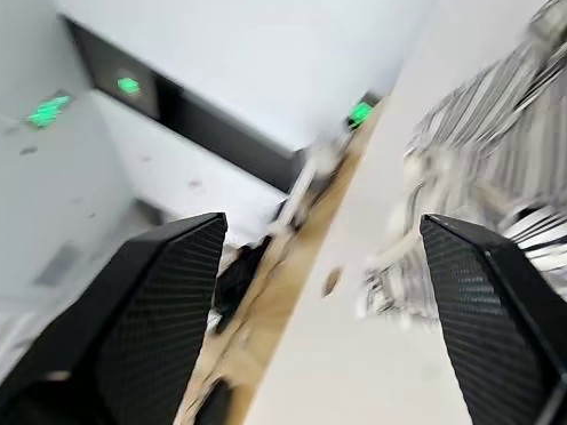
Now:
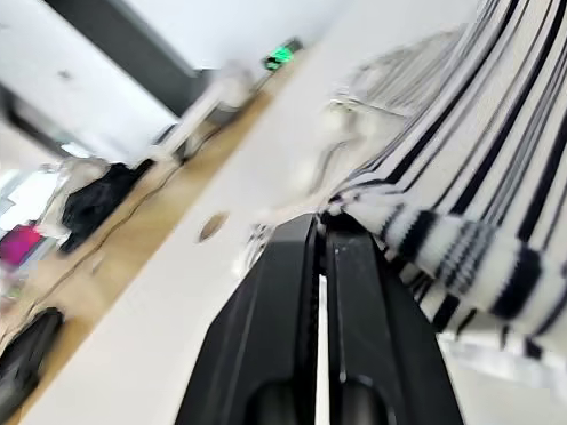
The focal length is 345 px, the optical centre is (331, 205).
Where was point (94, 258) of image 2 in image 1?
[243, 331]
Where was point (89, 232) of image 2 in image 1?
[234, 309]
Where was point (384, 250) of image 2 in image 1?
moved
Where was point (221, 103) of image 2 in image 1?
[317, 172]
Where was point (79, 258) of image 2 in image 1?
[231, 334]
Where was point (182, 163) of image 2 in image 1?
[295, 233]
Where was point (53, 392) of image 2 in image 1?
out of view
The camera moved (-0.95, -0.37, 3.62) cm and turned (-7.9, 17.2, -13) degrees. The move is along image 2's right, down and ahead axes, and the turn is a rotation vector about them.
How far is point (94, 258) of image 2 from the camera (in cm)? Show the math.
Same point in image 1: (243, 331)
Lens distortion: small
Without the rotation = (243, 331) rotated by (7.9, -17.2, 13) degrees = (101, 256)
Parallax in x = 101 − 94 = 7 px, too small to triangulate
Depth by eye ≈ 71.3 cm
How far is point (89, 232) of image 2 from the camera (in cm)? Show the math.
Same point in image 1: (234, 309)
Lens distortion: small
Without the rotation = (234, 309) rotated by (7.9, -17.2, 13) degrees = (94, 231)
Parallax in x = 94 − 89 = 5 px, too small to triangulate
Depth by eye ≈ 103.8 cm
